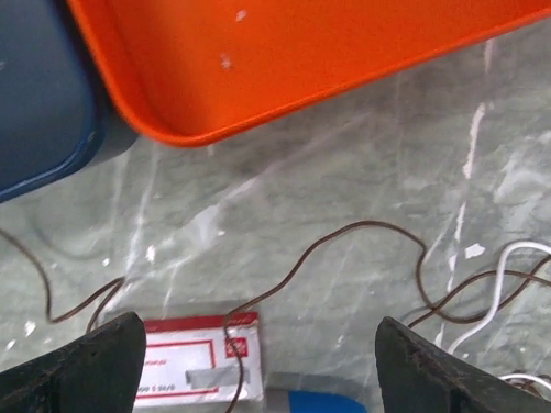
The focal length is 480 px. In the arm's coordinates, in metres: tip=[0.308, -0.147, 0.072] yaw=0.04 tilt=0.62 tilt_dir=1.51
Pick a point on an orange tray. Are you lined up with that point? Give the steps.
Orange tray: at (212, 65)
Where the gripper would land if it went straight down: (254, 265)
Gap right in the picture ≈ -0.017 m
Gap up in the picture ≈ 0.082 m
Picture right, in the arm's axes = (cos(yaw), sin(yaw)) = (cos(0.04), sin(0.04)) = (0.999, 0.040)
Picture up, in the arm's axes = (-sin(yaw), cos(yaw)) = (-0.040, 0.999)
Move = gap right × picture right + gap up × picture up = -0.017 × (0.999, 0.040) + 0.082 × (-0.040, 0.999) = (-0.020, 0.081) m
Goal = tip + move = (0.308, -0.147) + (-0.020, 0.081) = (0.288, -0.066) m
Distance to move = √((-0.020)² + 0.081²) = 0.083 m
Lined up (within 0.02 m)? 0.083 ≥ 0.02, so no
